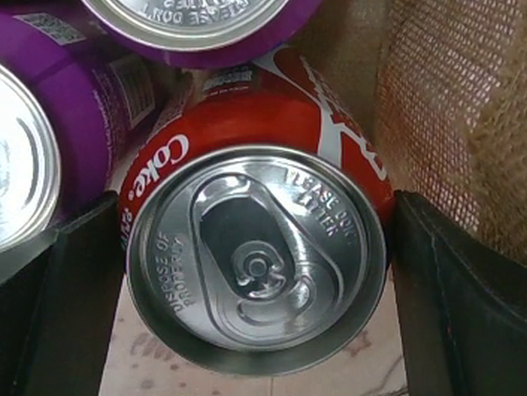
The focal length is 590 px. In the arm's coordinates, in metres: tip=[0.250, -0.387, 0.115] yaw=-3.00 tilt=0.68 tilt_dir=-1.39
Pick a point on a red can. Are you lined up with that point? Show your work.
Red can: pixel (254, 283)
Going straight down, the gripper lands at: (259, 206)
Gap right in the picture ≈ 0.002 m
Gap up in the picture ≈ -0.003 m
Picture right, in the arm's axes = (cos(yaw), sin(yaw)) = (cos(-3.00), sin(-3.00)) = (-0.990, -0.141)
Picture up, in the arm's axes = (-sin(yaw), cos(yaw)) = (0.141, -0.990)
Move = gap right * picture right + gap up * picture up = 0.002 * (-0.990, -0.141) + (-0.003) * (0.141, -0.990) = (-0.002, 0.003) m
Target = tip + move = (0.250, -0.387) + (-0.002, 0.003) = (0.248, -0.384) m
Distance to move = sqrt((-0.002)^2 + 0.003^2) = 0.004 m
Lined up (within 0.02 m)? 0.004 < 0.02, so yes
